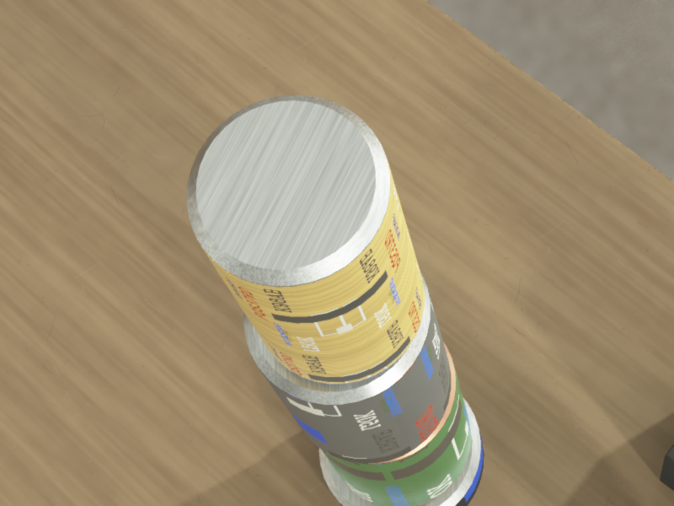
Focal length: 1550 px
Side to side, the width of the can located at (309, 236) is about 2.5 inches.
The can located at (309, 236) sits 19.1 inches from the camera.
